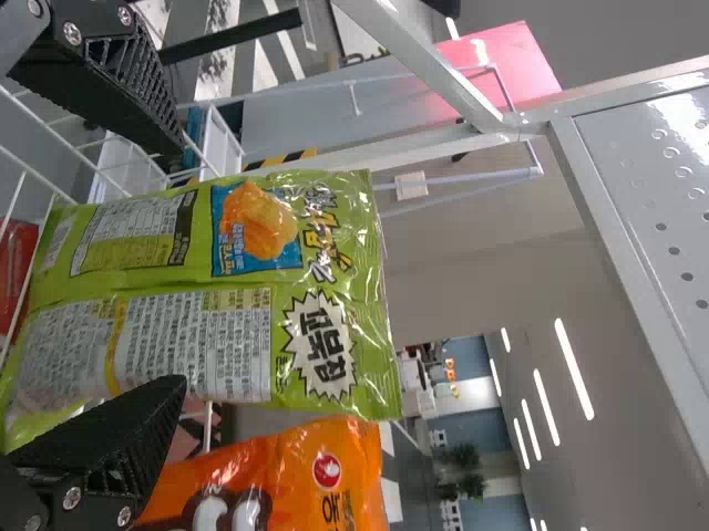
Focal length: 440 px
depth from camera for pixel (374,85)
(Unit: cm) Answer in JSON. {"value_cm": 193.8}
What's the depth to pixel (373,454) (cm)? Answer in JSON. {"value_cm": 21.6}
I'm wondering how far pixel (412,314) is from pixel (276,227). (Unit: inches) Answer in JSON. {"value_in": 63.4}
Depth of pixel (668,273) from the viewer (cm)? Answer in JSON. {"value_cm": 23.1}
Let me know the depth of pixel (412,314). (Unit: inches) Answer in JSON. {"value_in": 71.5}
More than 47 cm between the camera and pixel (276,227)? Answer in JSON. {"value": false}
